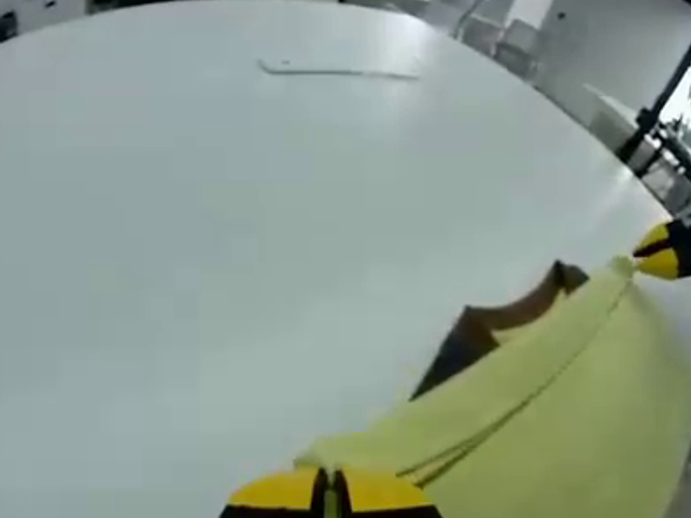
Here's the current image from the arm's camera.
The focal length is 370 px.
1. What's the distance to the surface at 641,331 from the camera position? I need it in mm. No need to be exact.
252 millimetres
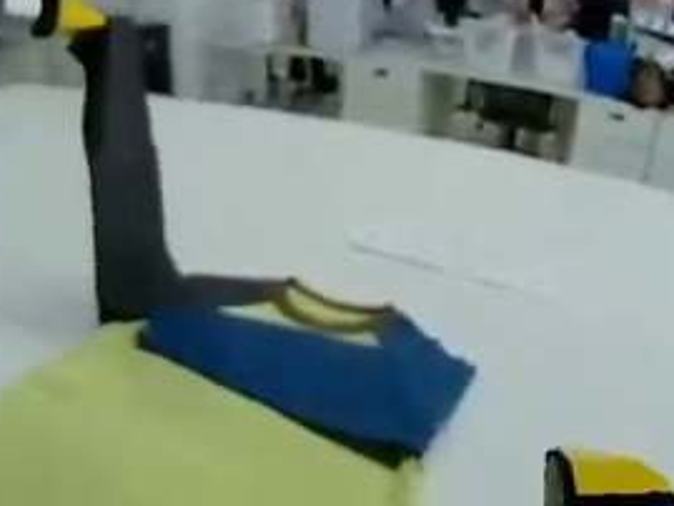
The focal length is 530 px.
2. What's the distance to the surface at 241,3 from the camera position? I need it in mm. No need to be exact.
2716 millimetres
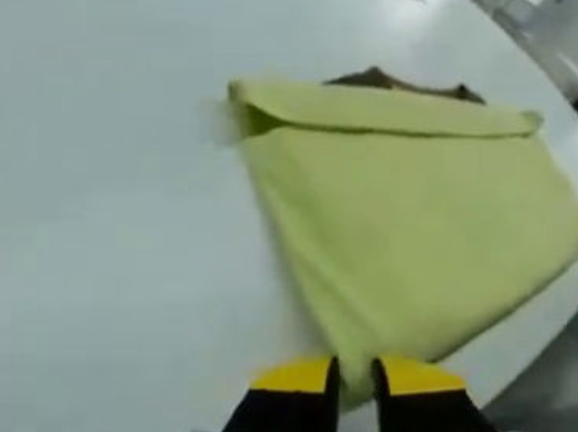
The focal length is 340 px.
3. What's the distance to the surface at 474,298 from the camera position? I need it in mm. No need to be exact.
159 millimetres
